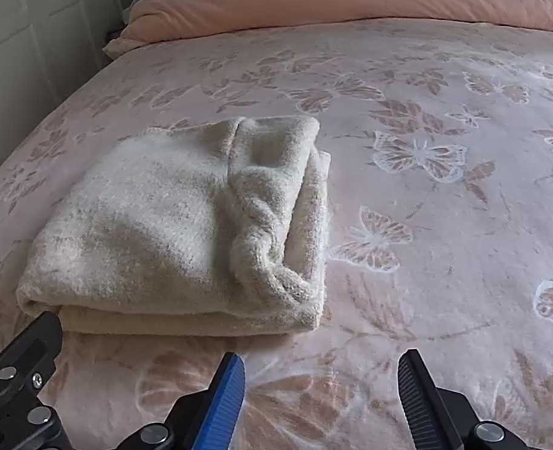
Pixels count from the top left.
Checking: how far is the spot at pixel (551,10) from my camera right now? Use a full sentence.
The distance between the lens and the spot at pixel (551,10) is 902 millimetres.
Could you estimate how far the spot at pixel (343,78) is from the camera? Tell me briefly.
The spot at pixel (343,78) sits 590 millimetres from the camera.
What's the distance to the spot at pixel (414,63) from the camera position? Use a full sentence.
Seen from the camera, the spot at pixel (414,63) lies at a depth of 633 millimetres.
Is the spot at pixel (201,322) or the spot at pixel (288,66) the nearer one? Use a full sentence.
Of the spot at pixel (201,322) and the spot at pixel (288,66), the one in front from the camera's view is the spot at pixel (201,322).
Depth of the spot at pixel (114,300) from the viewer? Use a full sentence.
Looking through the camera, the spot at pixel (114,300) is about 239 millimetres away.
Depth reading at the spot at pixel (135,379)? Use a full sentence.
Looking through the camera, the spot at pixel (135,379) is about 253 millimetres away.
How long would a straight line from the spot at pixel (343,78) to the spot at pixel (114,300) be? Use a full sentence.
The Euclidean distance from the spot at pixel (343,78) to the spot at pixel (114,300) measures 509 millimetres.
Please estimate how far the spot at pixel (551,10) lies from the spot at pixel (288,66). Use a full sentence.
The distance from the spot at pixel (551,10) to the spot at pixel (288,66) is 1081 millimetres.
